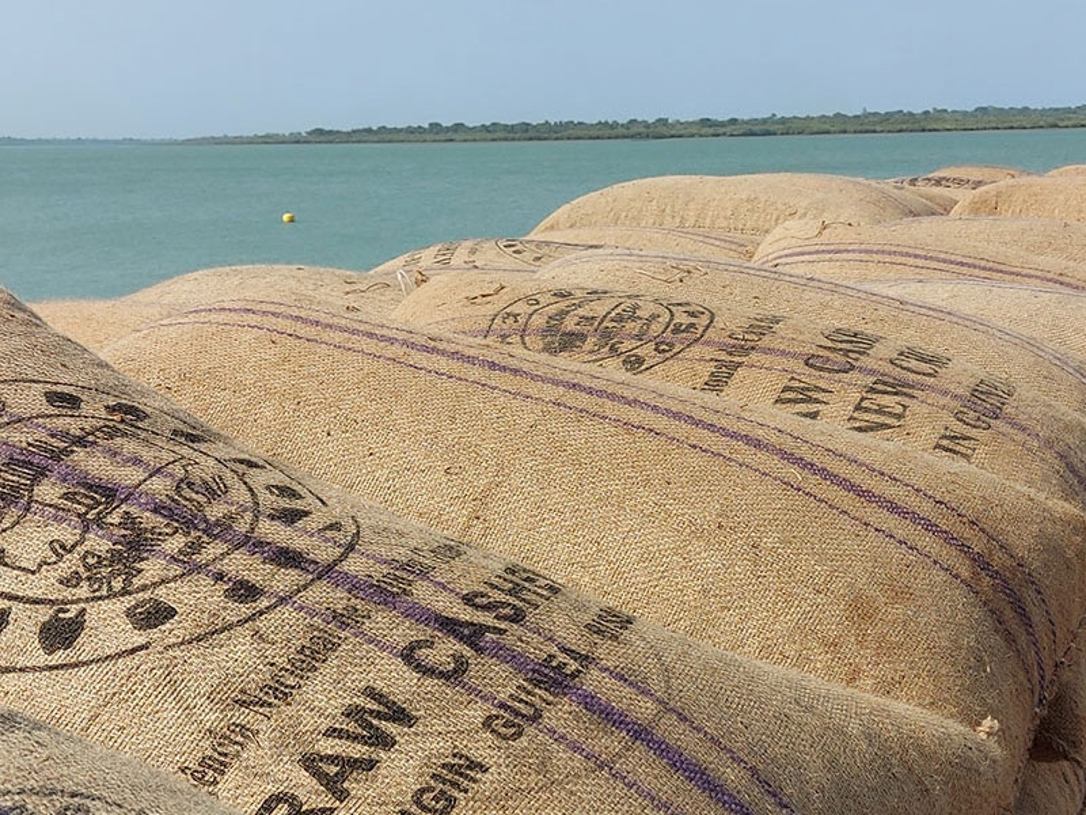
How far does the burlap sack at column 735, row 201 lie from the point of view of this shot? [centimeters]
382 centimetres
